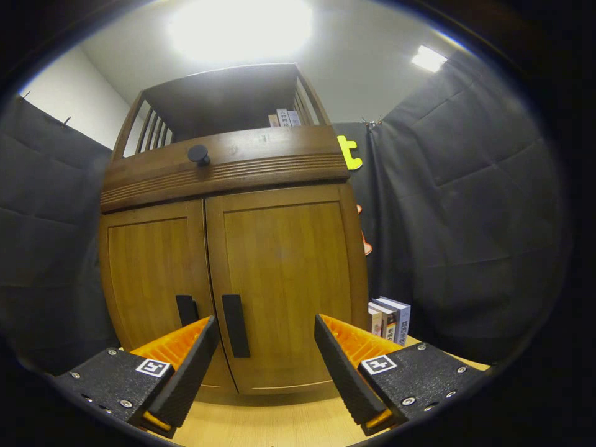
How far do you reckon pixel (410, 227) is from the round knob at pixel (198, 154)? 84.0 cm
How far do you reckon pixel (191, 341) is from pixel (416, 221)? 88.6 cm
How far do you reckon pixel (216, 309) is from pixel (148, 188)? 33.6 cm
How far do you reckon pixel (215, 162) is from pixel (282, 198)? 16.9 cm
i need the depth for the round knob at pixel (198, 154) 33.6 cm
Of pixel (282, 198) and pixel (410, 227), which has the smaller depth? pixel (282, 198)
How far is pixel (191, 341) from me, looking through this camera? 9.6 cm
